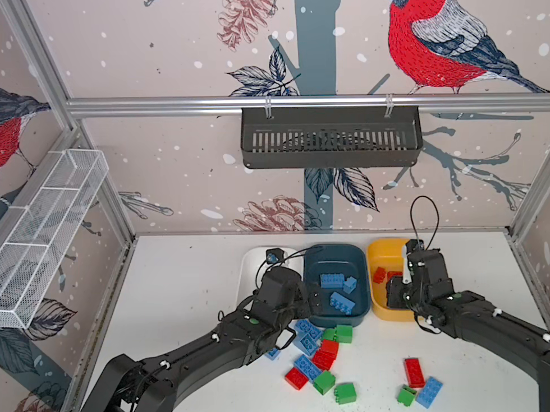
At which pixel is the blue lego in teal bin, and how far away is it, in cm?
(329, 279), 109.8 cm
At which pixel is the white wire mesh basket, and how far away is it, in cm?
(9, 289), 71.4 cm
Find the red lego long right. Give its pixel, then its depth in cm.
(416, 379), 91.4 cm
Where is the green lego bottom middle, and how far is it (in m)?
(325, 380), 0.906 m
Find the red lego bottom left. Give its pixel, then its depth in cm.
(294, 376), 92.1 cm
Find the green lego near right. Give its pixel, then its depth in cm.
(406, 395), 88.2 cm
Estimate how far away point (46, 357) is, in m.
0.902
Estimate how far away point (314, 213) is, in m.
1.232
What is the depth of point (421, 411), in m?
0.889
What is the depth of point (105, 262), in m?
1.185
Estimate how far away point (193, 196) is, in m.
1.174
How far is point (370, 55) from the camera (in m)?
0.895
